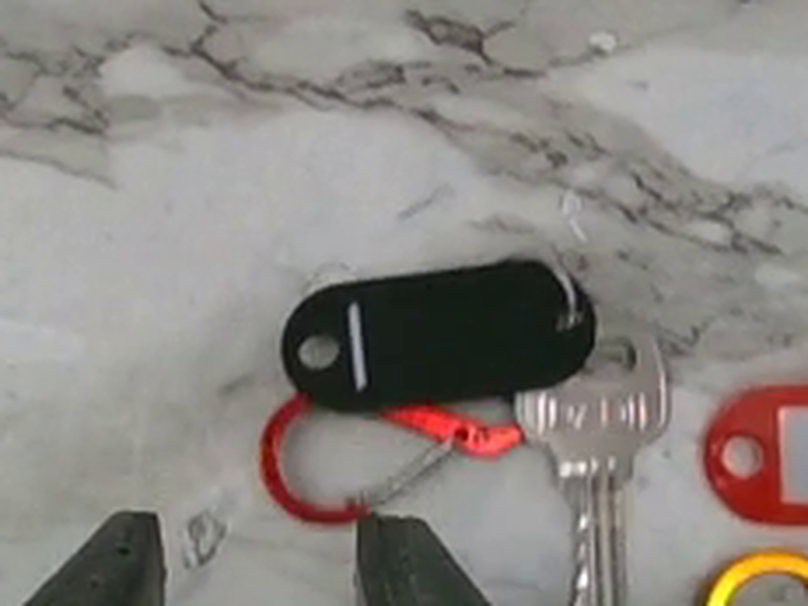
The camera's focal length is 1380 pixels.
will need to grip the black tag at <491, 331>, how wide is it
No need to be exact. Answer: About 0.02 metres, judging by the image.
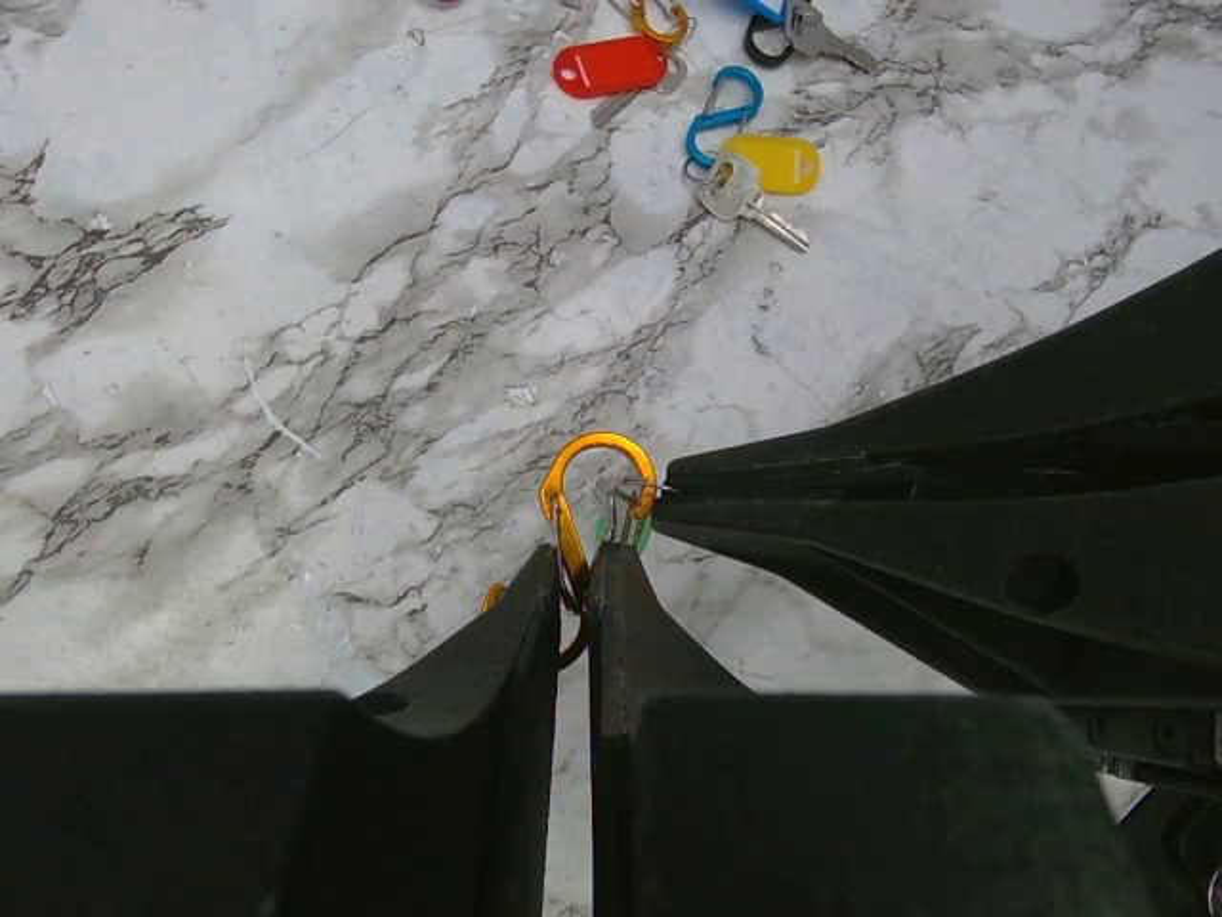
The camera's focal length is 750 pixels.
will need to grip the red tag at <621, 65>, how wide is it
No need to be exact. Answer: About 0.02 metres, judging by the image.
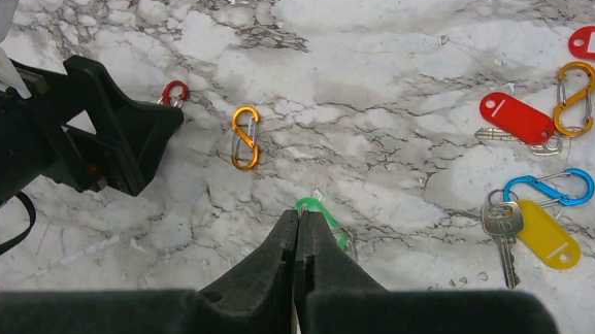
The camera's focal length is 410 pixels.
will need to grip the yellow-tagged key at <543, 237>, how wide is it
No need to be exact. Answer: About 0.02 metres, judging by the image.
